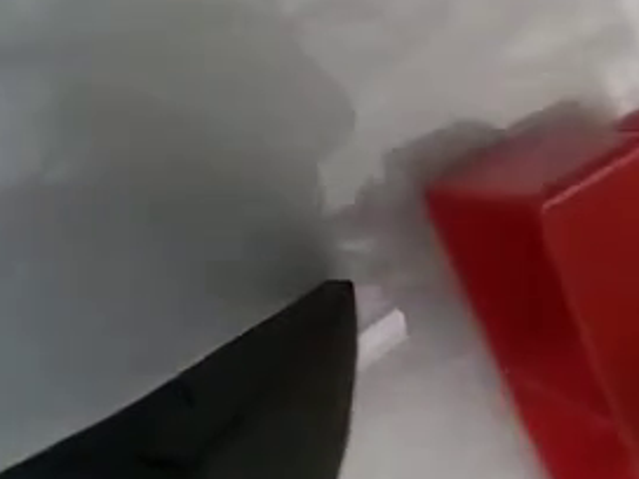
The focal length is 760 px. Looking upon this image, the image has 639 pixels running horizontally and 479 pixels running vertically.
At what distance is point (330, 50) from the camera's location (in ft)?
0.35

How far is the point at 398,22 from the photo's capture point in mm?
108

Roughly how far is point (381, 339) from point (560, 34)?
5.4cm

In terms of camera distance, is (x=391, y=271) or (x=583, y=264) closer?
(x=583, y=264)

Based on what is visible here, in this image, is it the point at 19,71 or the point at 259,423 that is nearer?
the point at 259,423

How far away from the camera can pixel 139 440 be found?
0.07 m

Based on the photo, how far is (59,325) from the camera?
10.9 centimetres

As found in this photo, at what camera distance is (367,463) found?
11.9 centimetres

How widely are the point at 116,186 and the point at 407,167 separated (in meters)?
0.04

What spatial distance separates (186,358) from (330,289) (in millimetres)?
24

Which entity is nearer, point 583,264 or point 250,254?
point 583,264

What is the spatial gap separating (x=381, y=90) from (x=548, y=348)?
43 millimetres

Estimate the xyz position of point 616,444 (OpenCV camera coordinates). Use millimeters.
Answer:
(38, 26, 93)

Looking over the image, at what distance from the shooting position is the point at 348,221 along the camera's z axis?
11.2 cm

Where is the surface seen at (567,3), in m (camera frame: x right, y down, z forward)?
(0.038, -0.036, 0.111)

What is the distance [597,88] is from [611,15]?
0.01 meters

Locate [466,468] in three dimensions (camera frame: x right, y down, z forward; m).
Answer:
(0.024, 0.037, 0.122)

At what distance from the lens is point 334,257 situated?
0.370 ft

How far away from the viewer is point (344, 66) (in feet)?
0.35

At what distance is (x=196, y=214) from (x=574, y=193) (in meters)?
0.05

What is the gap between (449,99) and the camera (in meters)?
0.11
